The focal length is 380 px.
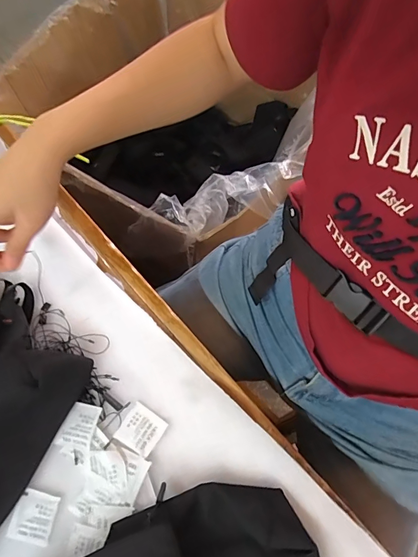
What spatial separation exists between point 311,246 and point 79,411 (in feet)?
0.926

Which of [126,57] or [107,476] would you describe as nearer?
[107,476]

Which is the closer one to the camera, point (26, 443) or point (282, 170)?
point (26, 443)

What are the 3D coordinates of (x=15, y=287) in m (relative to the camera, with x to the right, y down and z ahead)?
(-0.213, 0.010, 0.420)

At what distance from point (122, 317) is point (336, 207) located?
25.6 cm

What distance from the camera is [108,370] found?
406 mm

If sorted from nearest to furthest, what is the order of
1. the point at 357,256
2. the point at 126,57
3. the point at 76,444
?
the point at 357,256 → the point at 76,444 → the point at 126,57

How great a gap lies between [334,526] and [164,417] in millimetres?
189

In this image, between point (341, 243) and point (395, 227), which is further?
point (341, 243)

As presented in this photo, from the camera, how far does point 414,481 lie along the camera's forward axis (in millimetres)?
422

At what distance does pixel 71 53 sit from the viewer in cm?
87.9

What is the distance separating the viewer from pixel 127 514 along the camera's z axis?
351 mm

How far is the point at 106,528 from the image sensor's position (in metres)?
0.349

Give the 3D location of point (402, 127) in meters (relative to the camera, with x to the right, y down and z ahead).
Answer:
(0.116, -0.091, 0.229)

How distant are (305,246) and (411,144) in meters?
0.149

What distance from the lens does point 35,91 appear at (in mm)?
846

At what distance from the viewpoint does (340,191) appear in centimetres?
28.4

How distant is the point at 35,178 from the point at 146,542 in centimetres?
31.4

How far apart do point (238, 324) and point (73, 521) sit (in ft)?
0.891

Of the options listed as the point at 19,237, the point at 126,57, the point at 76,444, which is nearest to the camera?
the point at 19,237

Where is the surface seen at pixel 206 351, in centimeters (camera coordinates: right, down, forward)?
(-0.3, 8.1, 42.2)

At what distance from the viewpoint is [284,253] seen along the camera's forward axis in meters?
0.394

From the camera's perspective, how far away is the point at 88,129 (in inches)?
13.68
